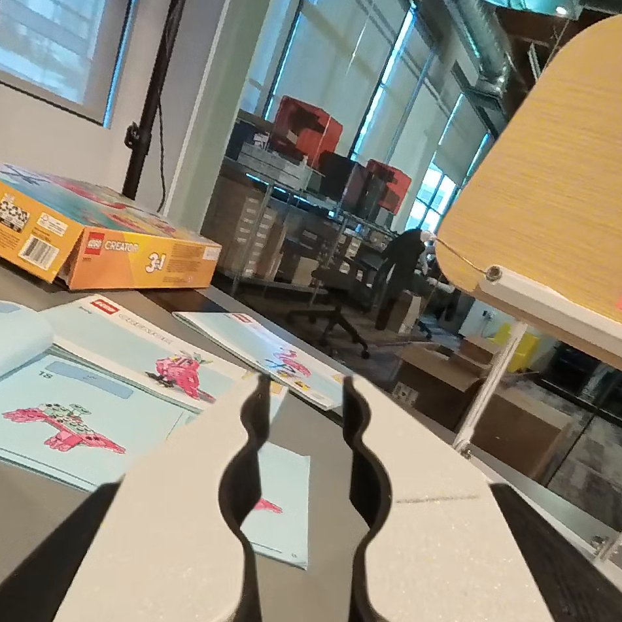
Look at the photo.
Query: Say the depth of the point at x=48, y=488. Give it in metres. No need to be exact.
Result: Estimated at 0.23 metres.
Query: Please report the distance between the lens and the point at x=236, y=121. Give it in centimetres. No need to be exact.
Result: The point at x=236, y=121 sits about 409 centimetres away.
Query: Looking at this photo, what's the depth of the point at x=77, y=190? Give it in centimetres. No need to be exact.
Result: Its depth is about 64 centimetres.
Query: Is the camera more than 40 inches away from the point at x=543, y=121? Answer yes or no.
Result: no
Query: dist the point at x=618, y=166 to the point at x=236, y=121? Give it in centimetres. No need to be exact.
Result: They're about 393 centimetres apart.
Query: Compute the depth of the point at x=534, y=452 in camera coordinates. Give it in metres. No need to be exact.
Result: Approximately 2.61 metres.
